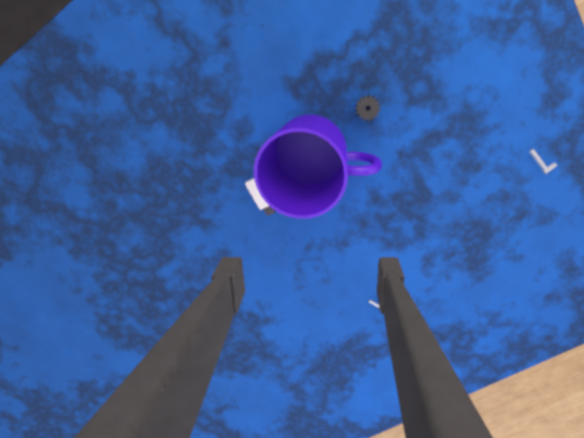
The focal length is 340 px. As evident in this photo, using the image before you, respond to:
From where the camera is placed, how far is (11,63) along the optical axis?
0.42 meters

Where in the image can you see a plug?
[257,198]

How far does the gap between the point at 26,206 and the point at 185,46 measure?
1.001ft

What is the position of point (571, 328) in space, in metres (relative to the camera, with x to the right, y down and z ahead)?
(0.408, 0.159, 0.455)

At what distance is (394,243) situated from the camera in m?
0.44

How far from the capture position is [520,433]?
5.408 ft

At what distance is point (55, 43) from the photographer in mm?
403

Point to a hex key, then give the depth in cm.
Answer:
[541,163], 36.5 cm

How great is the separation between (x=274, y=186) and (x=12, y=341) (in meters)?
0.52

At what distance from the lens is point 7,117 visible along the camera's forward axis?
0.45 metres

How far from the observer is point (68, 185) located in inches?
18.68

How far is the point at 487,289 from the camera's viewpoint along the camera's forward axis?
0.45 meters

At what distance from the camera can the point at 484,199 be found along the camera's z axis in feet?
1.31

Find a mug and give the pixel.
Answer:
(307, 167)

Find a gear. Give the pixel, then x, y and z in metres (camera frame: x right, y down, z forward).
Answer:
(370, 110), at (0.091, -0.123, 0.364)

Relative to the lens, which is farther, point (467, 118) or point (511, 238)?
point (511, 238)

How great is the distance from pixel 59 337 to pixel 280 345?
33.4cm

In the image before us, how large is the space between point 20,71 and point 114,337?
38.0 cm

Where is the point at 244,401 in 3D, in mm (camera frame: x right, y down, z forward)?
(-69, 293, 594)
